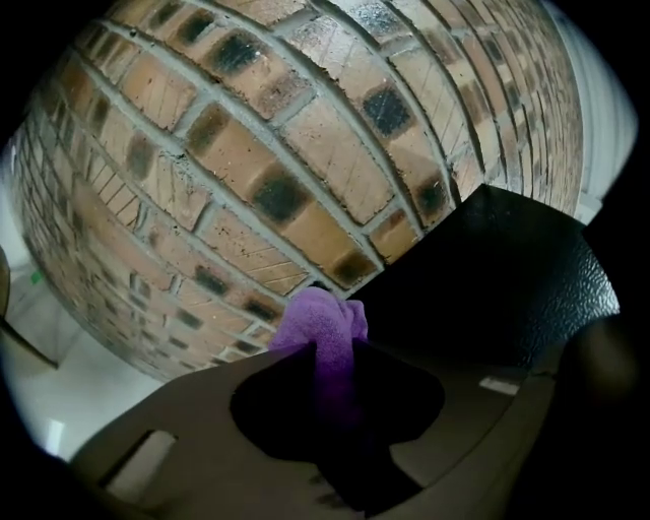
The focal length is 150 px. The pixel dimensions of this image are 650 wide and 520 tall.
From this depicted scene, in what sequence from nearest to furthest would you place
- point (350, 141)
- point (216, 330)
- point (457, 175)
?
point (350, 141), point (457, 175), point (216, 330)

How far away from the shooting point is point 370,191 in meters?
0.132

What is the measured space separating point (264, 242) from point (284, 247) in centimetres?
2.0

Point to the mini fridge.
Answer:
(509, 280)

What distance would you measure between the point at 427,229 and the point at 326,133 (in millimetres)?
149

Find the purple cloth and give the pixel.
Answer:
[320, 318]

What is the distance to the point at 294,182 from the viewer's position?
0.386ft

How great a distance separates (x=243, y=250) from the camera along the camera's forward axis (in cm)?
14.2

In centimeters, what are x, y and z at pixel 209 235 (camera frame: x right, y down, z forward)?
(-11.7, -2.6, 12.7)

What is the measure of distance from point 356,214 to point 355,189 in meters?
0.024

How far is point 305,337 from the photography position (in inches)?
3.81

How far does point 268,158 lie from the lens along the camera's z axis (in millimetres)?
104

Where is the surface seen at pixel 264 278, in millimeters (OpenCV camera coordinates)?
(-73, 20, 165)

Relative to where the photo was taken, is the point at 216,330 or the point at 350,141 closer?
the point at 350,141

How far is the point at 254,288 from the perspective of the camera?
0.170m

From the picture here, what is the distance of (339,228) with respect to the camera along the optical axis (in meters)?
0.147

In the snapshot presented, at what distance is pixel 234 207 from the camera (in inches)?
4.68

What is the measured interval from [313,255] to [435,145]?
169 mm

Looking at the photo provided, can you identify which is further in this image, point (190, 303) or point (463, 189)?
point (190, 303)
